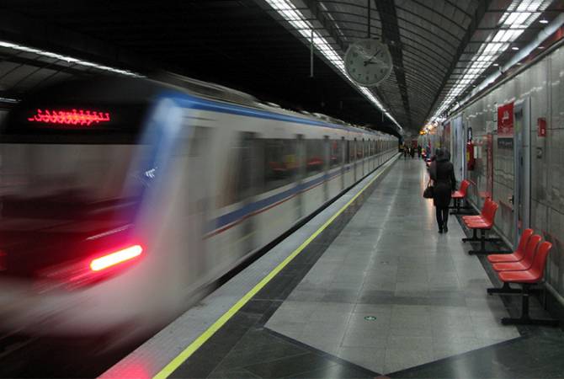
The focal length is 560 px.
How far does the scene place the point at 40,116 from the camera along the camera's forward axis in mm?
5461

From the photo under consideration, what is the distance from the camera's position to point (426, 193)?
11.2 m

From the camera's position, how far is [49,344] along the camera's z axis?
15.1 feet

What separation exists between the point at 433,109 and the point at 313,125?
29.4 metres

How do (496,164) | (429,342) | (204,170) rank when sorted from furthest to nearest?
(496,164) > (204,170) > (429,342)

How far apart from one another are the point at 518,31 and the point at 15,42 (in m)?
11.8

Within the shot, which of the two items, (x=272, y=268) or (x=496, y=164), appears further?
(x=496, y=164)

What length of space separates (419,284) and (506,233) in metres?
2.86

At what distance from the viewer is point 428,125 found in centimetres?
6103

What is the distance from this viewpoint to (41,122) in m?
5.46

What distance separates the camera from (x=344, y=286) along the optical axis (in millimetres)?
7043

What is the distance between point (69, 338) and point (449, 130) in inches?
846

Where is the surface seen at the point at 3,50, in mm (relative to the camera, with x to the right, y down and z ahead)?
(-7428, -3720, 15023)

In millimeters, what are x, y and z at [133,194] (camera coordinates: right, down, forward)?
(-1313, 48, 4973)

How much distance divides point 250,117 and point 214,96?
4.45 ft

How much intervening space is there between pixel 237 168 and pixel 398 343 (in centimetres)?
328

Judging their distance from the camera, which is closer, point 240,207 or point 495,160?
point 240,207

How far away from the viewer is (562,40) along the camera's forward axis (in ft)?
17.5

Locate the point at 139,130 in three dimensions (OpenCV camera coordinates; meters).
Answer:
(-1.31, -0.54, 5.16)

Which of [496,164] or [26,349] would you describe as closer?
[26,349]

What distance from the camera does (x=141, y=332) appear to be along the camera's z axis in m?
5.11

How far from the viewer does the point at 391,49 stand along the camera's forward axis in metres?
21.4

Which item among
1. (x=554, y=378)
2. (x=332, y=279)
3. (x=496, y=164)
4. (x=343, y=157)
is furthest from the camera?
(x=343, y=157)
